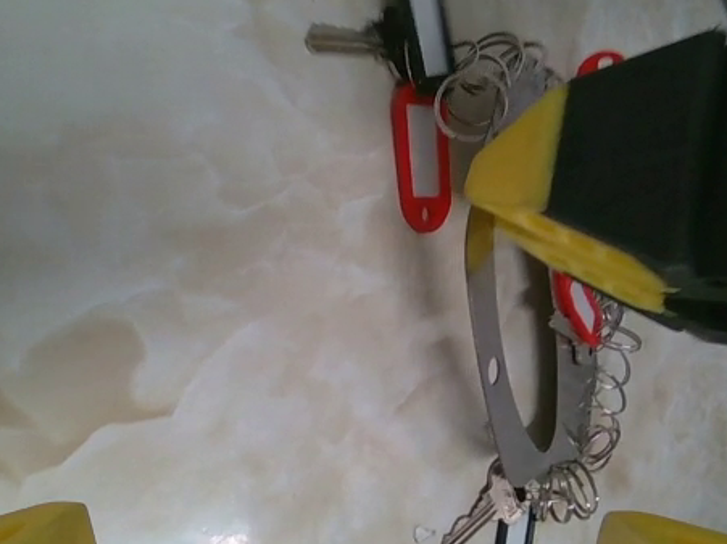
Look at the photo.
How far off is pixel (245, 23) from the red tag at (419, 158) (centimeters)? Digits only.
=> 7.1
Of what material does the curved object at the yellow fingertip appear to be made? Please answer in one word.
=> Metal
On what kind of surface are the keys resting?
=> A pale, marble-patterned surface
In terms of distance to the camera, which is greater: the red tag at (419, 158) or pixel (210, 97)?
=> red tag at (419, 158)
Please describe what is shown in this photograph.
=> A yellow and black gripper is positioned over a curved metal holder with many small rings, keys and coloured tags, all on a pale marbled surface.
